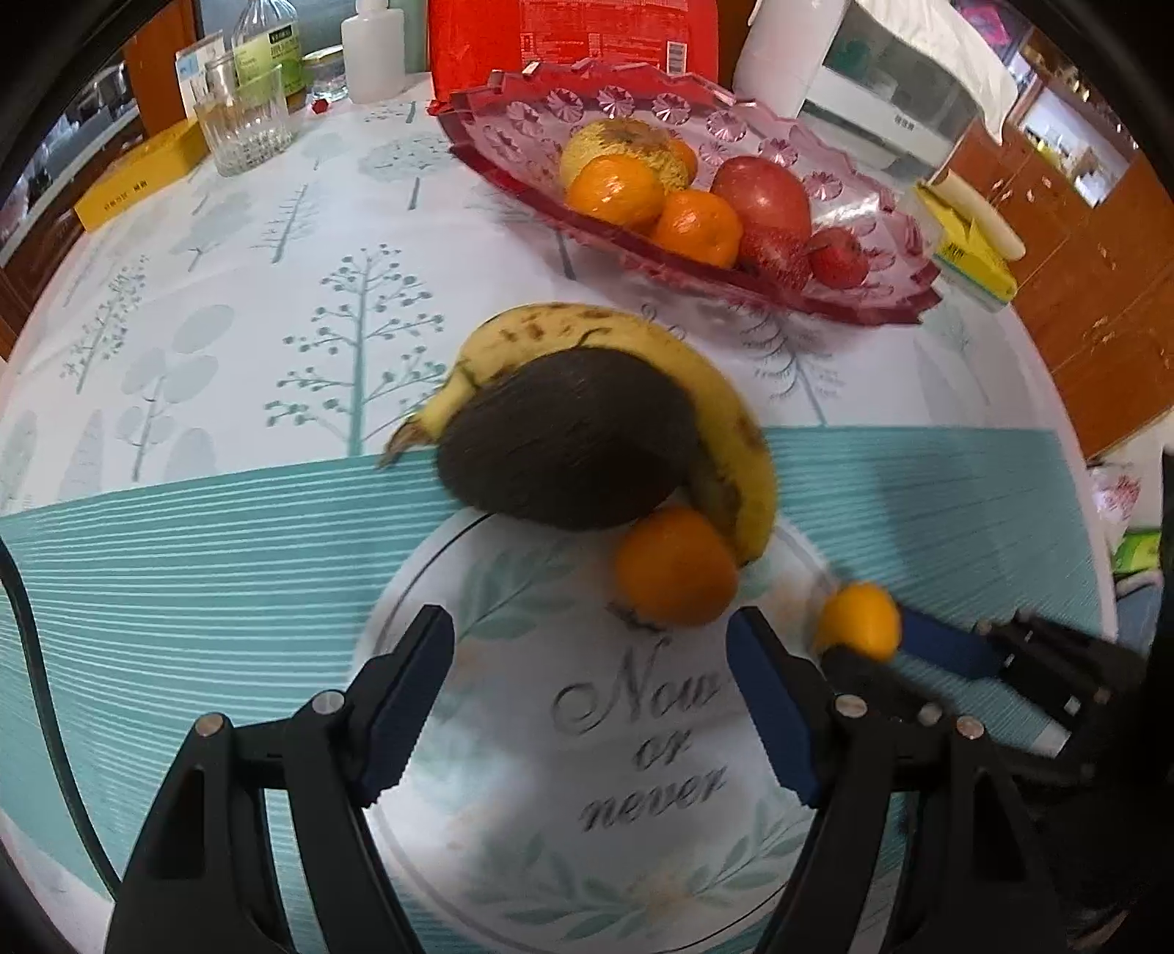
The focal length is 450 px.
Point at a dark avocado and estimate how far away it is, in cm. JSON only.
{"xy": [580, 439], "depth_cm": 12.1}
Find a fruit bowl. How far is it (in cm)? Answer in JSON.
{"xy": [511, 127], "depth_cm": 18.8}
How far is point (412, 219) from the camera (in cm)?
20.8
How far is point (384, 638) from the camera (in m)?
0.136
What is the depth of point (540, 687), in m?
0.139
